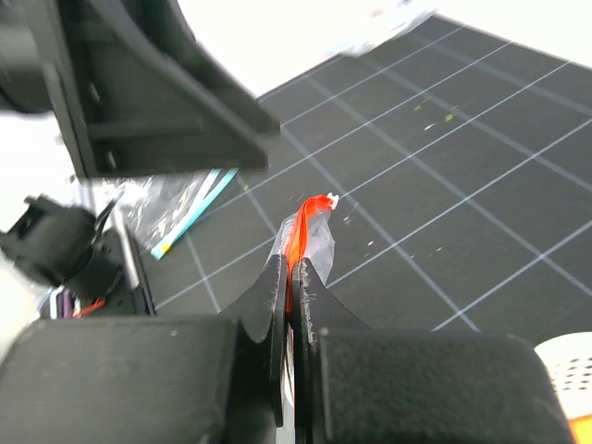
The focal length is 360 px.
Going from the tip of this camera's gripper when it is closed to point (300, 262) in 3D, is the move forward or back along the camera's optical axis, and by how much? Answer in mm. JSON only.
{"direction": "back", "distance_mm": 19}

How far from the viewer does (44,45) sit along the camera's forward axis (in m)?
0.137

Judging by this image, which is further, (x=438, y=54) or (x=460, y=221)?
(x=438, y=54)

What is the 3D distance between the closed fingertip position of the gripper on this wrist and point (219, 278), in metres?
0.328

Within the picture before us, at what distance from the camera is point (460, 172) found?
46.3 centimetres

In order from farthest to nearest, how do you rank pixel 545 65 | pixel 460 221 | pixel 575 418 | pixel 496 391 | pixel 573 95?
pixel 545 65 > pixel 573 95 > pixel 460 221 > pixel 575 418 > pixel 496 391

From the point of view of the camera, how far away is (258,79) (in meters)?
0.734

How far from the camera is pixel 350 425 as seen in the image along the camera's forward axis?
29 mm

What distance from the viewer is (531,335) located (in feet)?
1.079

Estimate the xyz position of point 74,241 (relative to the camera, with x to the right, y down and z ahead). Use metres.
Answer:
(-0.249, 0.023, 0.401)

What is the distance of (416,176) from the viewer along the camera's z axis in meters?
0.478

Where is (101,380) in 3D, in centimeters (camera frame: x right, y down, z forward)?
(-1.7, 1.4, 3.0)

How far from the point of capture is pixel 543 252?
372 mm

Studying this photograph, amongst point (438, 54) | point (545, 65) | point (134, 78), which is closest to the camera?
point (134, 78)

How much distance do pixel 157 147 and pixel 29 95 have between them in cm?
7.0

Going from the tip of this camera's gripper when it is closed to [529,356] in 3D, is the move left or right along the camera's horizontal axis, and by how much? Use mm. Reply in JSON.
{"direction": "right", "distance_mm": 24}

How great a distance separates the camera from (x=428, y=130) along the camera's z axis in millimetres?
524

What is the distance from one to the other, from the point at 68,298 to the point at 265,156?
46.4 centimetres

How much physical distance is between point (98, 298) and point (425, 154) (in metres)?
0.474

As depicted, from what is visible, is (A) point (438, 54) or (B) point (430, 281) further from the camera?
(A) point (438, 54)

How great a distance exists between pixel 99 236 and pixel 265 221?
0.259 metres

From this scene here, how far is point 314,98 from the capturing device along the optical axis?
0.647m

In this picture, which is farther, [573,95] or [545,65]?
[545,65]

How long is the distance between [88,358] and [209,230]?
49.4cm

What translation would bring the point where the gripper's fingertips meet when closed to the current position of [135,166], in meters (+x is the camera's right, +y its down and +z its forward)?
(-0.075, -0.045, 0.025)

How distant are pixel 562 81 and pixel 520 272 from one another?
0.332m

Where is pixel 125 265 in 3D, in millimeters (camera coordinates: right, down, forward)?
(-239, 60, 500)
